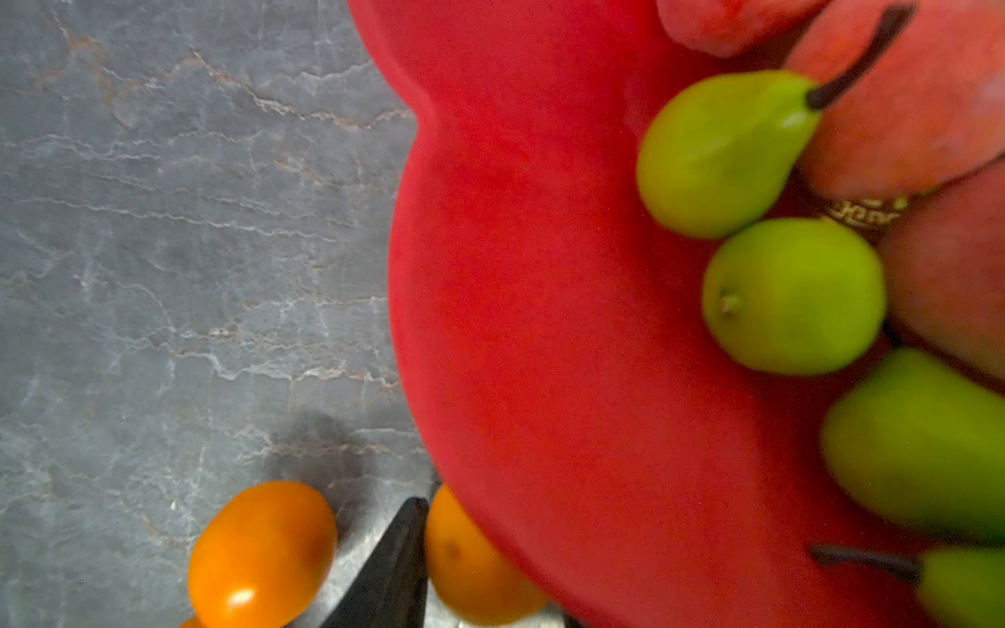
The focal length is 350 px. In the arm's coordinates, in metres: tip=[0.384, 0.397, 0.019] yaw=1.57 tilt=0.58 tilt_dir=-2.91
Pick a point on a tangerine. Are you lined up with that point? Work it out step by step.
Tangerine: pixel (473, 559)
Going straight down, the gripper lands at: (494, 514)
Offset right in the picture ~ -0.002 m
Offset up in the picture ~ 0.000 m
Picture right, in the arm's axes = (cos(yaw), sin(yaw)) = (cos(1.57), sin(1.57)) = (0.001, 1.000)
Picture up, in the arm's axes = (-sin(yaw), cos(yaw)) = (-1.000, 0.001)
Move = offset right * picture right + offset up * picture up = -0.002 * (0.001, 1.000) + 0.000 * (-1.000, 0.001) = (0.000, -0.002) m
Target = tip + move = (0.384, 0.397) + (0.000, -0.002) = (0.384, 0.395) m
Length of the move = sqrt(0.000**2 + (-0.002)**2) = 0.002 m
Lined up (within 0.02 m)? 0.002 < 0.02, so yes
